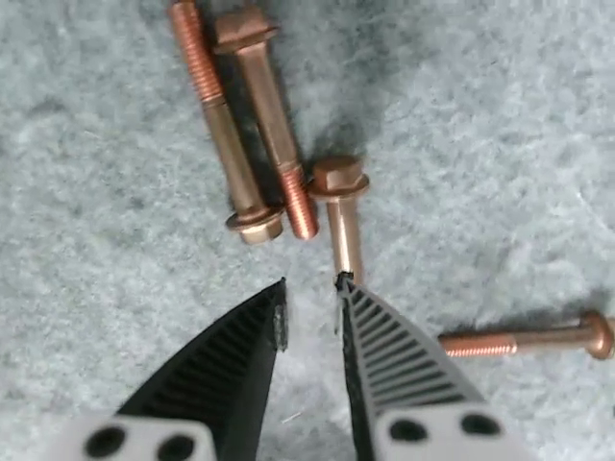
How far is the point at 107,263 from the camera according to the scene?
153mm

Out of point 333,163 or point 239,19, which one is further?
point 333,163

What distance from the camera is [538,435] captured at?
8.21 inches

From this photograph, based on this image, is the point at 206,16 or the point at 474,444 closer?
the point at 474,444

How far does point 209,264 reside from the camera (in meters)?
0.157

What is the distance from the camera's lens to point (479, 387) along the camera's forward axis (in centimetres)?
19.3

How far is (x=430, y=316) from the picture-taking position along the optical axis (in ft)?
0.579

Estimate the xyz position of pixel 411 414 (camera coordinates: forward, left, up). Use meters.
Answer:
(0.075, -0.018, -0.032)

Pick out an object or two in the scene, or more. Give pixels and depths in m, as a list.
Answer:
- tabletop (499, 115): 0.150 m
- bolt (343, 216): 0.147 m

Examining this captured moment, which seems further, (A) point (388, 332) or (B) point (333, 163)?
(B) point (333, 163)

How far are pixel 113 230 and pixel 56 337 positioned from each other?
5.0 centimetres

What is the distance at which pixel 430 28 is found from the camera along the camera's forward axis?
0.137 m

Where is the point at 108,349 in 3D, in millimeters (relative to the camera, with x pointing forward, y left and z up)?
(166, 76, -45)

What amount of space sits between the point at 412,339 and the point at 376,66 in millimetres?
87

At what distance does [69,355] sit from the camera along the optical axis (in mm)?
165

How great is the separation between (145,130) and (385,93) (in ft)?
0.257

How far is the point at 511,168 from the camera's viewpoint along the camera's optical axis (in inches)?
6.19

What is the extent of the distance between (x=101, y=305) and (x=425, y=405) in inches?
4.95
